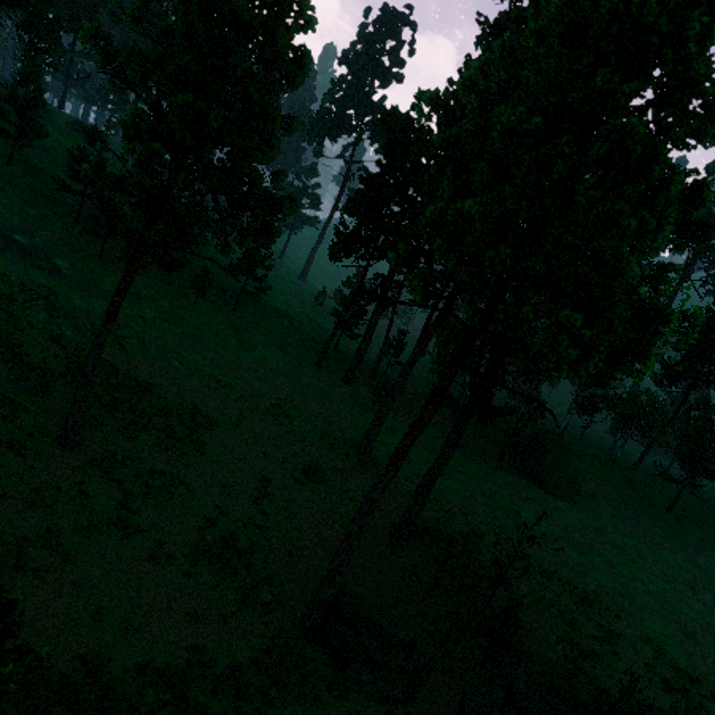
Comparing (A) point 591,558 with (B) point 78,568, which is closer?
(B) point 78,568

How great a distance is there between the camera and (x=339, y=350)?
6308 centimetres

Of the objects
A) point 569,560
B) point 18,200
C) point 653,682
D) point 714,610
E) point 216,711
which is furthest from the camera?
point 18,200

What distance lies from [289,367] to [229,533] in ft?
82.1

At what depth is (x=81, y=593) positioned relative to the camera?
719 inches

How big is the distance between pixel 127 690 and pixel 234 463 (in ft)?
48.4

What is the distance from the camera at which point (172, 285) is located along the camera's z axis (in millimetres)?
48371

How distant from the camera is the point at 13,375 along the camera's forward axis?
26.2 metres

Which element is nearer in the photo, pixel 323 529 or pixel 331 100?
pixel 323 529

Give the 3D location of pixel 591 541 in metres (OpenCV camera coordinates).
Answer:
(20.20, 15.80, 41.80)

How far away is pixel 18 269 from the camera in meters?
35.1

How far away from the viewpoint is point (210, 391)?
36.5m

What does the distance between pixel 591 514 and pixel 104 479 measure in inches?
1752

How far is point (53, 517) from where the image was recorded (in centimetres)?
2072

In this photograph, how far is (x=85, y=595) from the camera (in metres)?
18.3

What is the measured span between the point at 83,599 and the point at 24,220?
1392 inches

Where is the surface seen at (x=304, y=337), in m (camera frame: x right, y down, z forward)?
(-5.95, -2.20, 59.73)

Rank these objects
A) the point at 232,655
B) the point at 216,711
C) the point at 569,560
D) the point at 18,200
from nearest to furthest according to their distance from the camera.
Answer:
the point at 216,711 < the point at 232,655 < the point at 569,560 < the point at 18,200

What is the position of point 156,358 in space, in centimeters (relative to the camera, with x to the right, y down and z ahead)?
(-1389, 13, 3677)

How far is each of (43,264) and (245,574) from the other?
92.2 ft

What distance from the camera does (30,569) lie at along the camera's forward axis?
18.3m

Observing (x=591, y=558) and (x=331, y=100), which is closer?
(x=591, y=558)

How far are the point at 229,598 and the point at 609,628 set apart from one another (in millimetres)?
23595
